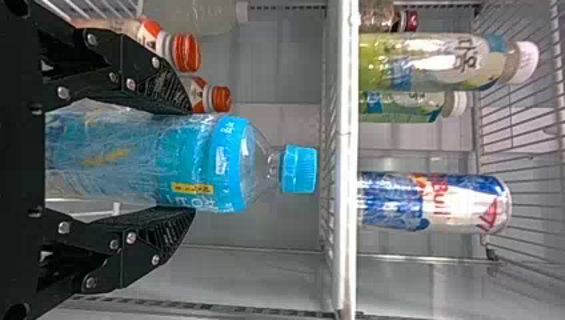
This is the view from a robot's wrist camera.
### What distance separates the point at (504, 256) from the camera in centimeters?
47.1

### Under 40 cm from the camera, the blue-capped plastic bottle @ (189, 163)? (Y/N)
Y.

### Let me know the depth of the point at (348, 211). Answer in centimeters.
20.0

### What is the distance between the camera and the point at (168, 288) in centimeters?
28.8

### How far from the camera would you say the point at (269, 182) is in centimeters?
20.2

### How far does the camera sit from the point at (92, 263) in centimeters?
11.1

